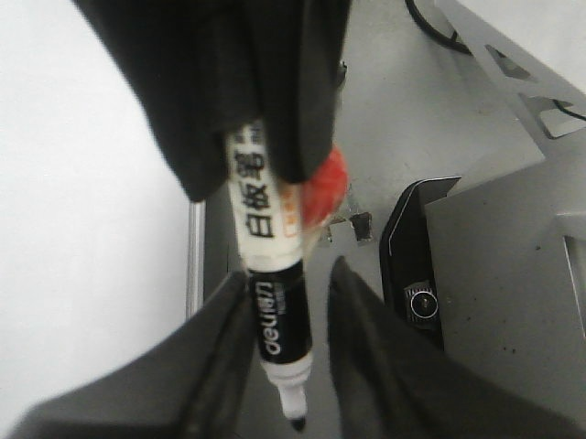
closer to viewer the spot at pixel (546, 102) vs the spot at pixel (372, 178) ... the spot at pixel (546, 102)
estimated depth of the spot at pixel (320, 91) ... 7.9 centimeters
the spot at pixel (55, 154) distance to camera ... 34.2 centimeters
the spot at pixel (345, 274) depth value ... 10.8 centimeters
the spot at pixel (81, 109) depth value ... 36.4 centimeters
